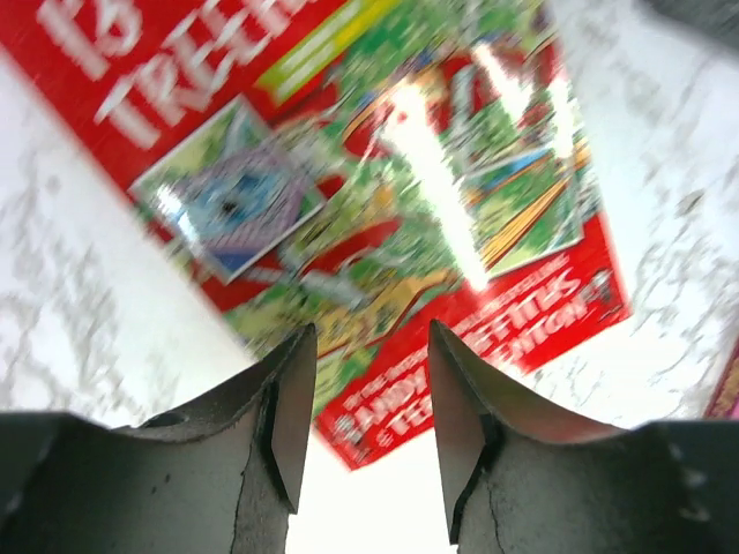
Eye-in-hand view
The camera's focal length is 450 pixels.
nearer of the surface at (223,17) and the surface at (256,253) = the surface at (223,17)
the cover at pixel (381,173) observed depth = 13.7 centimeters
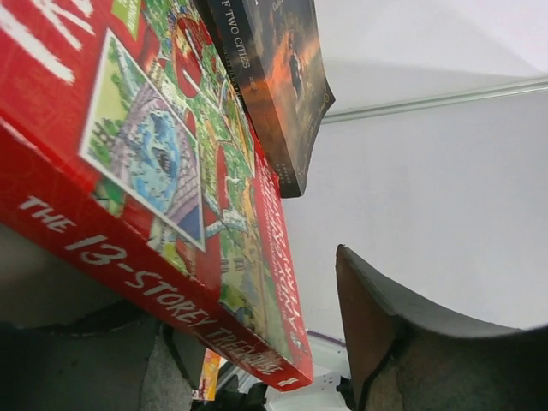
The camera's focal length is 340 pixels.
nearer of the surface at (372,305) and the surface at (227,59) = the surface at (372,305)
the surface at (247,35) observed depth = 18.3 centimeters
